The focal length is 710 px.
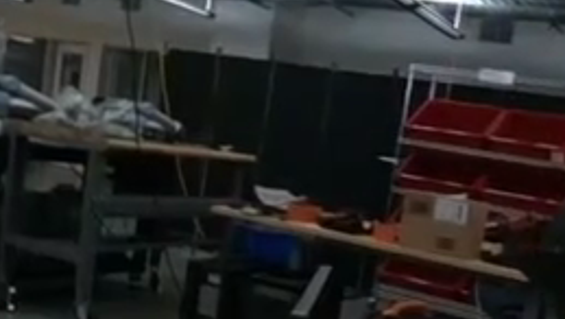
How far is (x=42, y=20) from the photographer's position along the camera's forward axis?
5.780 meters

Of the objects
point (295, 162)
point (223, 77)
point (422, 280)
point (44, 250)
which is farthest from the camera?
point (223, 77)

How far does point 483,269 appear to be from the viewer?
275.7cm

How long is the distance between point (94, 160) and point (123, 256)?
2.198 feet

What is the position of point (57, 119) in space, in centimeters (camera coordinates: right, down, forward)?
(-116.3, -19.7, 400.5)

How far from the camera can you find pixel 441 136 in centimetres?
426.4

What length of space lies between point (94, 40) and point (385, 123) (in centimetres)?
240.8

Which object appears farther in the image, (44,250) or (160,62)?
(160,62)

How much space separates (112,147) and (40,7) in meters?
2.433

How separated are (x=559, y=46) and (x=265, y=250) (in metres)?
2.773

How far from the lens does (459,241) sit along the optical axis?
2.897 m

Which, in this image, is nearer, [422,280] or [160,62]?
[422,280]

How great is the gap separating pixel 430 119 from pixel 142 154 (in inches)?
67.50

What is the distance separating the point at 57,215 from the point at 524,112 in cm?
270.8

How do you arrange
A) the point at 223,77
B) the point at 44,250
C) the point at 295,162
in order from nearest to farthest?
the point at 44,250 → the point at 295,162 → the point at 223,77

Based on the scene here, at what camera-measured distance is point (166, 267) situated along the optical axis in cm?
471.4

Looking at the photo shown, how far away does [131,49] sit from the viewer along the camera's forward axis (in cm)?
575.8

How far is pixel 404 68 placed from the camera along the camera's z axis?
5144 mm

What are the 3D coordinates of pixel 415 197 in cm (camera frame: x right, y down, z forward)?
(57.7, 16.4, 301.2)

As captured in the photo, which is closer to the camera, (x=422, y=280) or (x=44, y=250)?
(x=422, y=280)

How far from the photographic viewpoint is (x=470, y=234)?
289.5 cm

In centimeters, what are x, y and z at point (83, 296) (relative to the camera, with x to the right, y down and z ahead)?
(-100.8, 71.2, 377.8)

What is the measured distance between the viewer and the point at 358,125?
4812 mm
